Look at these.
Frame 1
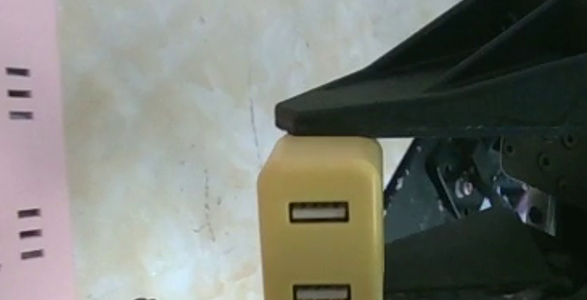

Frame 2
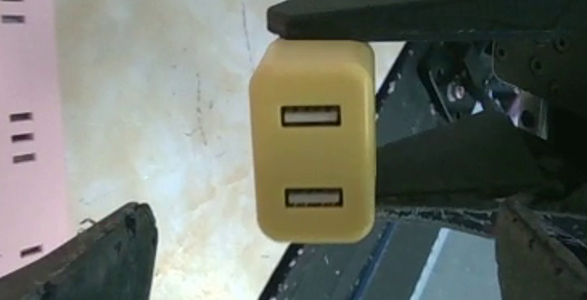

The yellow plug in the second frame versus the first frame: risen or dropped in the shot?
risen
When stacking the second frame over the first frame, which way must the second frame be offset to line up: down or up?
down
